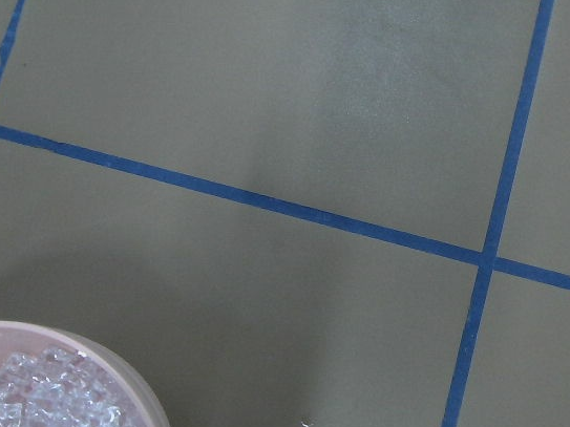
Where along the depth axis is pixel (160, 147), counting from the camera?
37.5 centimeters
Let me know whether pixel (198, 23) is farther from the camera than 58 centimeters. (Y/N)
N
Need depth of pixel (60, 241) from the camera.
37.0 centimeters
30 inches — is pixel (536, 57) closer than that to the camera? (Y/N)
Y
